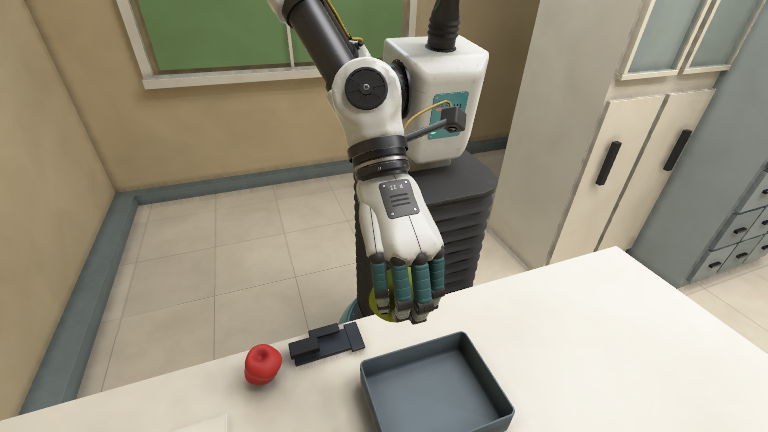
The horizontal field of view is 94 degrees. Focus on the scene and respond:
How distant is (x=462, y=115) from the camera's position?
0.418 m

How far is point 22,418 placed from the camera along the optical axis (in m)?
0.535

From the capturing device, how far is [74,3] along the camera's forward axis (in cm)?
183.5

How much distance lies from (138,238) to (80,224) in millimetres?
302

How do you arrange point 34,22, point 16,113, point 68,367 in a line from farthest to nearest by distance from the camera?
point 34,22 → point 16,113 → point 68,367

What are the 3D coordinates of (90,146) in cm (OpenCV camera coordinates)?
(-176.7, -41.8, 216.9)

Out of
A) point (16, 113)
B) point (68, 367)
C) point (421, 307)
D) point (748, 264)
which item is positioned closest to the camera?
point (421, 307)

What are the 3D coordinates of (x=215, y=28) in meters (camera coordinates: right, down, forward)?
(-0.973, -1.083, 2.081)

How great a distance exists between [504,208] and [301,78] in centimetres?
156.7

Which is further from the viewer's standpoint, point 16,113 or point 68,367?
point 16,113

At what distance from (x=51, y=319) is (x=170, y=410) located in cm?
142.8

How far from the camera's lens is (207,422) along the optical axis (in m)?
0.533

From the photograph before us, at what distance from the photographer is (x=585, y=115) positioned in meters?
1.480

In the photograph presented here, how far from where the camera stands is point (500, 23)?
2709mm

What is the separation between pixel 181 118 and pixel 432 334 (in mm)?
2291

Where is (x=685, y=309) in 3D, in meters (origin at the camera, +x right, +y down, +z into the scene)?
(0.615, 0.191, 0.735)

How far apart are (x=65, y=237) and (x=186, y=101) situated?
1.018 m

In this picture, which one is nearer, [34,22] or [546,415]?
[546,415]

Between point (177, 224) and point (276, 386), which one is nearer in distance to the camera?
point (276, 386)

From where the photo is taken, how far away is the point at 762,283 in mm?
1938

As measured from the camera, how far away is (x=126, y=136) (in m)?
2.241

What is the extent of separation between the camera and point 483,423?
540 millimetres

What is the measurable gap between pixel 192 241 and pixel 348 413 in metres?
1.913
